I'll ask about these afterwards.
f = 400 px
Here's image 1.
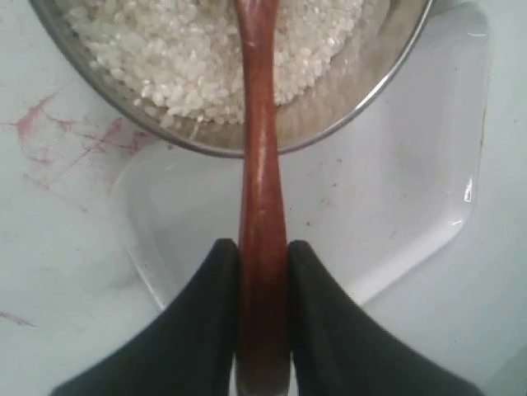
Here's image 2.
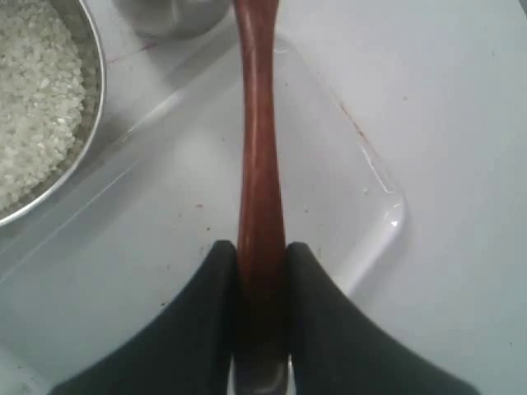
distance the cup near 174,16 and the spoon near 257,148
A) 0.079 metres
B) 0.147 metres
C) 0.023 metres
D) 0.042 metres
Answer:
B
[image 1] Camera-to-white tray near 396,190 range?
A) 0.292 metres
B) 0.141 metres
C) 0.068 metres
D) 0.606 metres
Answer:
A
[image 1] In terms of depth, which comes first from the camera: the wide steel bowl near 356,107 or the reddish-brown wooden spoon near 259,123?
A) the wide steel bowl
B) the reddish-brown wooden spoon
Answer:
B
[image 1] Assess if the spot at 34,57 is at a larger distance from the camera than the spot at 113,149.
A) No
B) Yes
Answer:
A
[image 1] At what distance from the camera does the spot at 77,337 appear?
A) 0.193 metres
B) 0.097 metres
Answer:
A
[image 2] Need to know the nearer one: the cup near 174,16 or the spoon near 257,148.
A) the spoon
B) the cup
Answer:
A
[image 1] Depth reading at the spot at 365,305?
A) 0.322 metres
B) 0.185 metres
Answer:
A
